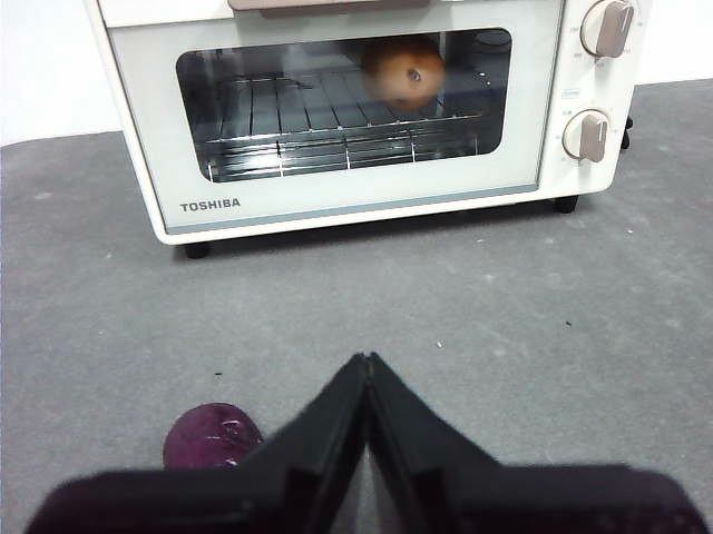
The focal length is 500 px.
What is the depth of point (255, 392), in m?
0.28
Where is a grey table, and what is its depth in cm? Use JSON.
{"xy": [535, 322], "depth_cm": 32.4}
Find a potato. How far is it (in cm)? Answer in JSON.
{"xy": [403, 71], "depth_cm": 34.5}
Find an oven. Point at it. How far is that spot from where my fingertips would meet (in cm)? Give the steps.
Where the fingertips would meet: at (369, 389), depth ≈ 12.3 cm
Oven: at (368, 188), depth ≈ 38.7 cm
Ahead = object depth − fingertip depth = 38.7 − 12.3 = 26.4 cm
Right of the fingertips ≈ 0.1 cm
Down from the fingertips ≈ -9.1 cm
Distance = √(ahead² + right² + down²) = √(26.4² + 0.1² + (-9.1)²) = 27.9 cm
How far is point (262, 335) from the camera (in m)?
0.33
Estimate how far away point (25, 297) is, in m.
0.38
